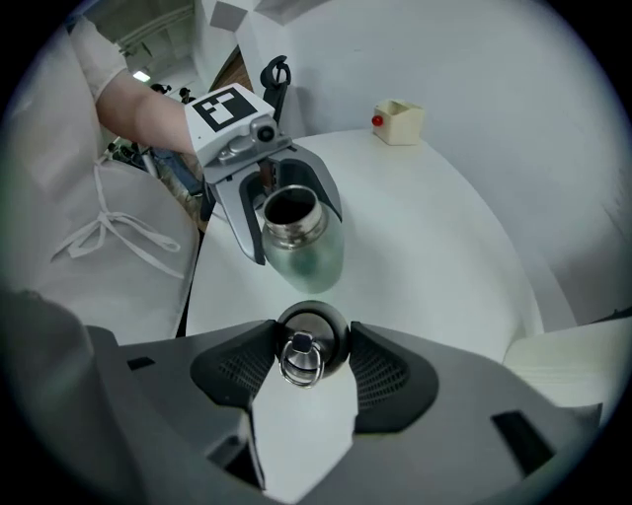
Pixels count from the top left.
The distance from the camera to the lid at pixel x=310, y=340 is 80 millimeters.
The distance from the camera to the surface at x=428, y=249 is 191 millimeters.
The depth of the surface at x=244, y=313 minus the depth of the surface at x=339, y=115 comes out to -509 millimeters.
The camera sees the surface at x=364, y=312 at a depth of 168 millimeters.
